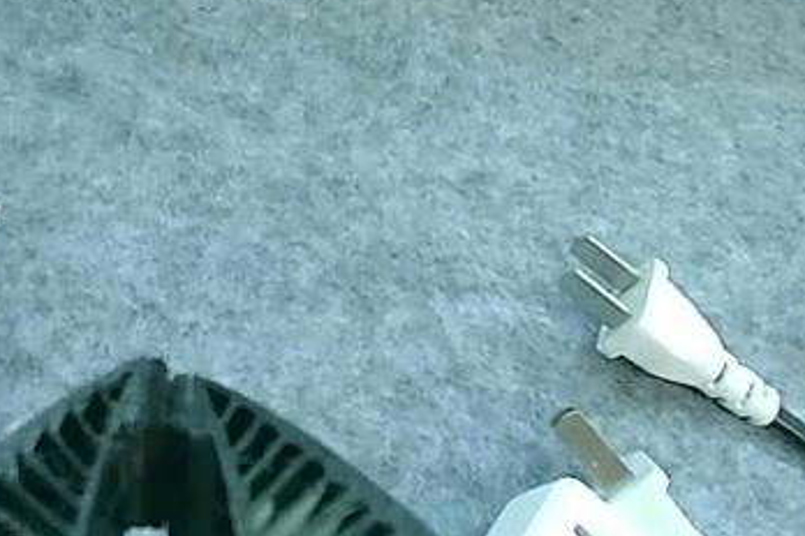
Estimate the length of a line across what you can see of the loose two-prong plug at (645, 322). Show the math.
True size: about 4.6 cm
Opposite edges: (575, 243), (719, 406)
Apparent size = sqrt((719 - 575)^2 + (406 - 243)^2) = 217 px
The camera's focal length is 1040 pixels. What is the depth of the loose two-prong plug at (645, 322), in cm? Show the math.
Depth = focal length * true size / apparent size = 1040 * 4.6 / 217 = 22.0 cm
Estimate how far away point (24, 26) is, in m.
0.236
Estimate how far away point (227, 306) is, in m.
0.211
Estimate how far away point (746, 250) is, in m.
0.256
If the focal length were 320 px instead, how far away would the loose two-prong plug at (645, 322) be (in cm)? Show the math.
Depth = focal length * true size / apparent size = 320 * 4.6 / 217 = 6.8 cm
